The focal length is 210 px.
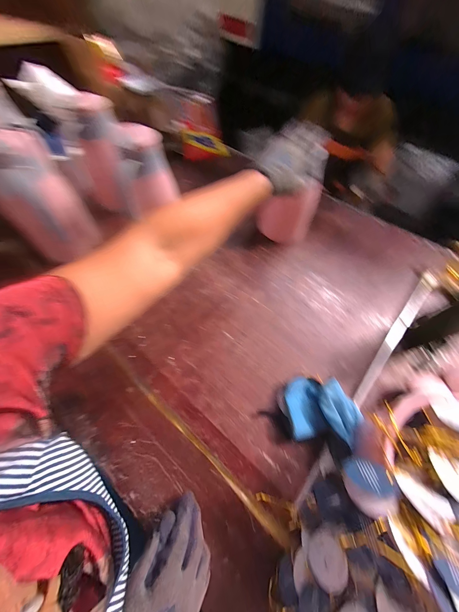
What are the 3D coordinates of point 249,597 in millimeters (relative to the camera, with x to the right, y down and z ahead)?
(27, 395, 290)

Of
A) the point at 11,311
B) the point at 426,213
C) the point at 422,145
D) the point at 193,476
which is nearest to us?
the point at 11,311

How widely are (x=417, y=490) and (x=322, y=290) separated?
407 millimetres

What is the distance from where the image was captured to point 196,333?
0.482 m

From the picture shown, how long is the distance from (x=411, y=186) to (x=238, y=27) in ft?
5.823

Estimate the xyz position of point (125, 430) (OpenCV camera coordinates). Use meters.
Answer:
(-0.185, 0.222, 0.381)

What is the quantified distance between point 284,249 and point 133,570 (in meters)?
0.687

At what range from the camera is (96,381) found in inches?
16.50

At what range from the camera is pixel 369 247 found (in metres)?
0.640

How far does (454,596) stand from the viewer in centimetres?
19.1

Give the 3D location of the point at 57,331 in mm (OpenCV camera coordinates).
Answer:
(-154, 23, 192)

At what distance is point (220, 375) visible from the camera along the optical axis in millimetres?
442

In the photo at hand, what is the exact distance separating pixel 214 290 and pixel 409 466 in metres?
0.451

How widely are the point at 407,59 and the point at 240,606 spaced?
7.975ft

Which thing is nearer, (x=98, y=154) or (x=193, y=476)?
(x=193, y=476)

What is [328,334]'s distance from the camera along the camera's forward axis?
50.4 centimetres

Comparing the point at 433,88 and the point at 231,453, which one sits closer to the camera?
the point at 231,453

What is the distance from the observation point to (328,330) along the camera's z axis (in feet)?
1.677

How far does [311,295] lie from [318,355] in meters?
0.159

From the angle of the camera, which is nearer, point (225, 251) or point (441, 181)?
point (225, 251)

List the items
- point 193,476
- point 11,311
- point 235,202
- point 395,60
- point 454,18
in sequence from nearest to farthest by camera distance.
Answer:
point 11,311
point 235,202
point 193,476
point 454,18
point 395,60

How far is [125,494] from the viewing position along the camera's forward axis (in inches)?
13.28

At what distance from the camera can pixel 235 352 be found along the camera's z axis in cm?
46.6
